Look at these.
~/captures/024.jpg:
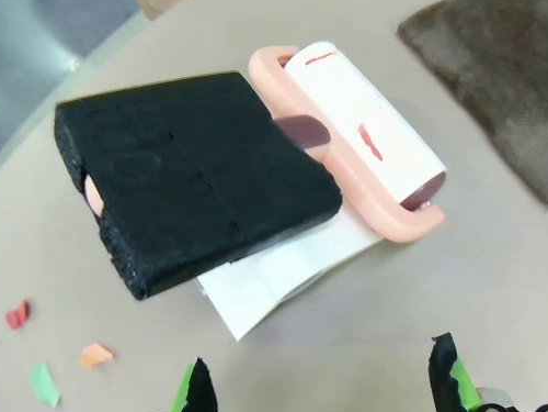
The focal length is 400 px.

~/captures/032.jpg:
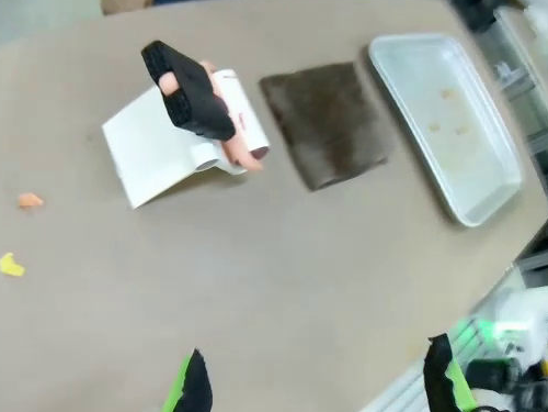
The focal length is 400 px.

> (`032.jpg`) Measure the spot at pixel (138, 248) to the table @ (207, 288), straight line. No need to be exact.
8 centimeters
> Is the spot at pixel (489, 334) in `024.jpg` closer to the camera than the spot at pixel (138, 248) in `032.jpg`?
yes
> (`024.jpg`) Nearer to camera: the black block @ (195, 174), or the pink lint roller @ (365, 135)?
the black block
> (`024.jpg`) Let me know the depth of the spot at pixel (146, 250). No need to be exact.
11 centimeters
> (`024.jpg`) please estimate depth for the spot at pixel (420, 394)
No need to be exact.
22 centimeters
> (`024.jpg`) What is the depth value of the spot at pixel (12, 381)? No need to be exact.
27 centimeters
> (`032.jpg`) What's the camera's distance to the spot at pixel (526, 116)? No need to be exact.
264 centimeters
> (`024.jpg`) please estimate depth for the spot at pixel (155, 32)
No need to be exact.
31 centimeters
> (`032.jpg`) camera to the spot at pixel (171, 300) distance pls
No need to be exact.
39 centimeters
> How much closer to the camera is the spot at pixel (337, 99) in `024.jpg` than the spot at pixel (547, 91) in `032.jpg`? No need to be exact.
125 centimeters
